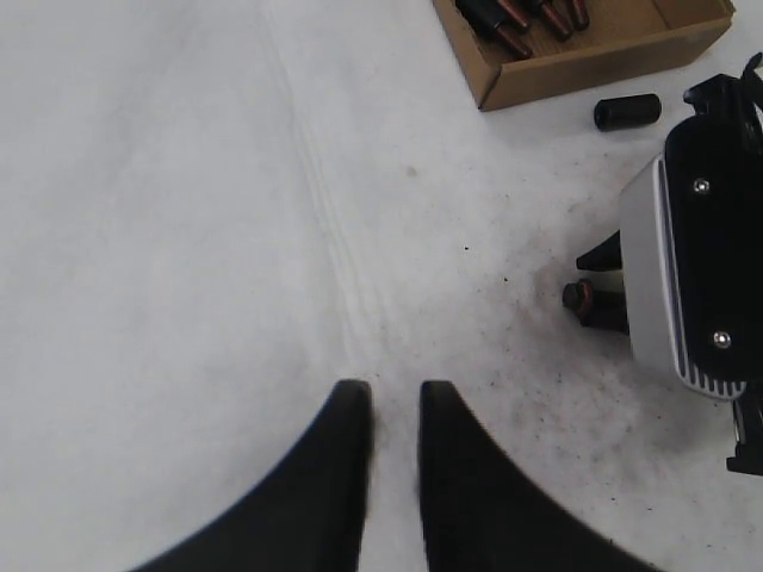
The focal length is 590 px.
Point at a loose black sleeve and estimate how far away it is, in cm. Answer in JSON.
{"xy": [628, 110], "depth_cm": 34.7}
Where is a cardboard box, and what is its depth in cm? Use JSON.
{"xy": [596, 66], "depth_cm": 34.6}
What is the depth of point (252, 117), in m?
0.334
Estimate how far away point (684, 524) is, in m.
0.282
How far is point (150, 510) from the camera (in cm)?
26.0
